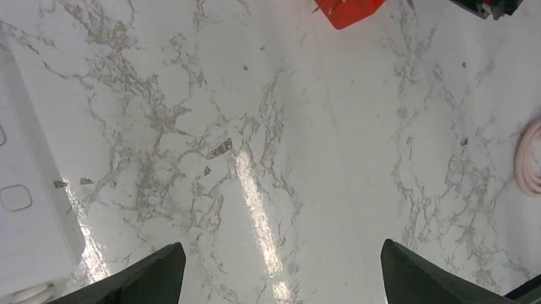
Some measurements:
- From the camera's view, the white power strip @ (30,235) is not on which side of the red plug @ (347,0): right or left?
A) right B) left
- A
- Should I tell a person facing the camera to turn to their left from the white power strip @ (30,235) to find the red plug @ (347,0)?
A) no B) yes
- B
